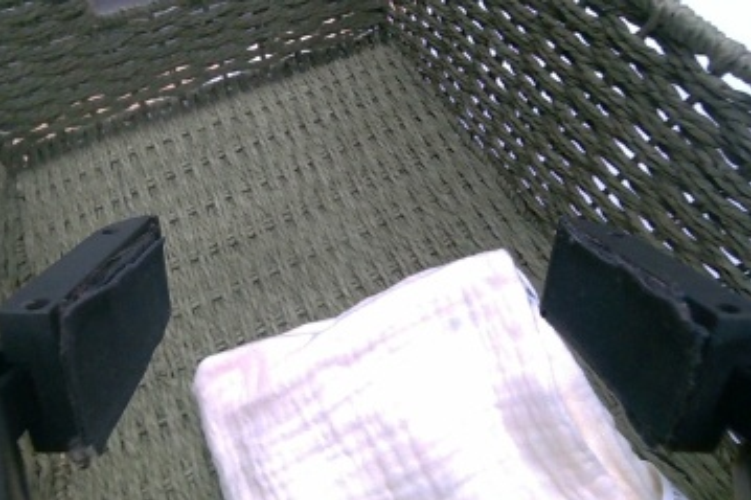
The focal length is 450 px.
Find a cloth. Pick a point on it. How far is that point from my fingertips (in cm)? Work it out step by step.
Where the fingertips would meet: at (367, 277), depth ~ 11.2 cm
Cloth: at (419, 400), depth ~ 16.3 cm
Ahead = object depth - fingertip depth = 16.3 - 11.2 = 5.1 cm
Right of the fingertips ~ 2.4 cm
Down from the fingertips ~ 4.7 cm
Straight-line distance = sqrt(ahead**2 + right**2 + down**2) = sqrt(5.1**2 + 2.4**2 + 4.7**2) = 7.3 cm
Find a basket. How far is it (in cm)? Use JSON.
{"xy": [350, 141], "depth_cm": 26.0}
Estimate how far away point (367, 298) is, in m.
0.216
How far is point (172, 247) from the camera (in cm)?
23.3
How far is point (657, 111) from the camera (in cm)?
14.7
